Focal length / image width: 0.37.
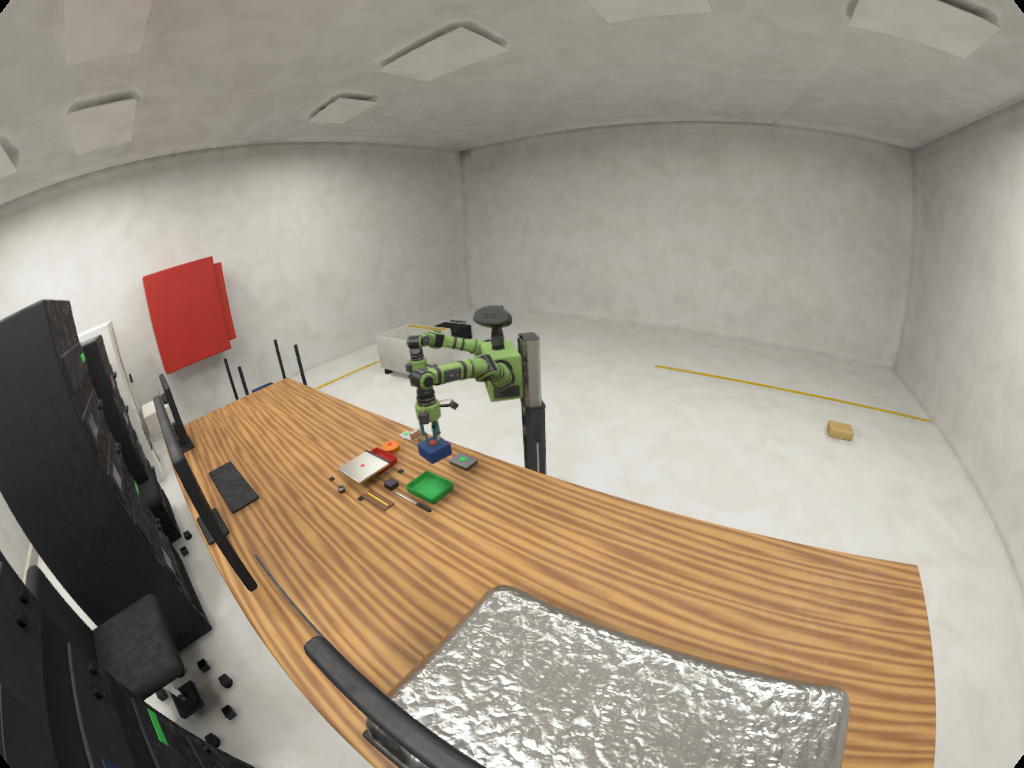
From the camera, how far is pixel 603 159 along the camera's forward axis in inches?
222.67

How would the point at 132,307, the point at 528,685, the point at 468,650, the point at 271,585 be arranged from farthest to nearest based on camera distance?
the point at 132,307 > the point at 271,585 > the point at 468,650 > the point at 528,685

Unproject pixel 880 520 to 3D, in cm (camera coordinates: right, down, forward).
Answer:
(271.2, 100.4, 173.0)

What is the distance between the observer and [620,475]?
2.742 metres

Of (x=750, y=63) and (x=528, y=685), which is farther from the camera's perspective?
(x=750, y=63)

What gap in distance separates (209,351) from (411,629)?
14.788ft

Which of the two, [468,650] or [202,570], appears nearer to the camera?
[468,650]

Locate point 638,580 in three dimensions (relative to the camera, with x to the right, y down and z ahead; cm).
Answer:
(39.3, 61.1, 103.2)

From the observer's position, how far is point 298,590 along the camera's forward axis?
3.314 ft

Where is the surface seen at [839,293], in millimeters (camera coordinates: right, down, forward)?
(5079, -1403, 4251)

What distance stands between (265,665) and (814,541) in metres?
3.320

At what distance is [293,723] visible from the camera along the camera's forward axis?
1.036 m

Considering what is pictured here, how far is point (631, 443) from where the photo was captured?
3127mm

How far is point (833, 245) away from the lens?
13.312 feet

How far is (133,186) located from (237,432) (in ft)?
12.974

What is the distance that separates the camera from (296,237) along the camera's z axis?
188.22 inches

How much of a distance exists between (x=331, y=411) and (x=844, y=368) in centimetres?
651.7

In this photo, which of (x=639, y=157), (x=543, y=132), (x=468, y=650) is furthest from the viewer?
(x=543, y=132)

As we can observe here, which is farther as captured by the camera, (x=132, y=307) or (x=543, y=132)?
(x=543, y=132)

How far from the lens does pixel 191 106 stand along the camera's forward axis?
2.004 metres

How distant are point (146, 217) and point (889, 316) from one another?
1051.6 cm

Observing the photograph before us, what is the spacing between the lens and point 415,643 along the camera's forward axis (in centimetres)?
87.0

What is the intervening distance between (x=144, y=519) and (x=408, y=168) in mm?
6827
